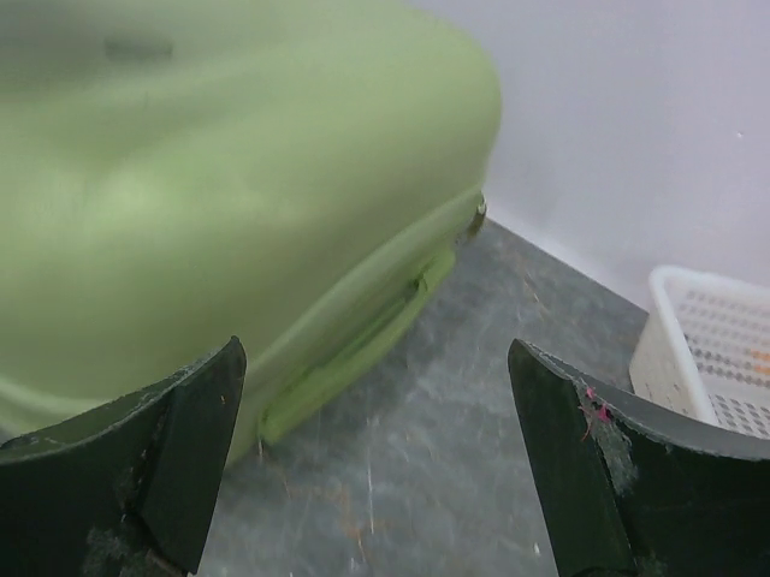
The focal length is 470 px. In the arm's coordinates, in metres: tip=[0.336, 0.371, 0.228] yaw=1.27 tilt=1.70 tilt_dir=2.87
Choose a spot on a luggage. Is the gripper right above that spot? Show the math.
Luggage: pixel (255, 171)
Spot straight below the gripper: (307, 571)
Gap right in the image: about -0.053 m
Gap up in the image: about 0.075 m
Image right, in the arm's axes = (cos(yaw), sin(yaw)) = (cos(1.27), sin(1.27)) = (0.296, 0.955)
Image up, in the arm's axes = (-sin(yaw), cos(yaw)) = (-0.955, 0.296)
Move = gap right * image right + gap up * image up = -0.053 * (0.296, 0.955) + 0.075 * (-0.955, 0.296) = (-0.087, -0.028) m
Goal = tip + move = (0.336, 0.371) + (-0.087, -0.028) = (0.249, 0.343) m
Length of the move = sqrt((-0.087)^2 + (-0.028)^2) = 0.091 m
Lined up (within 0.02 m)? 0.091 >= 0.02, so no
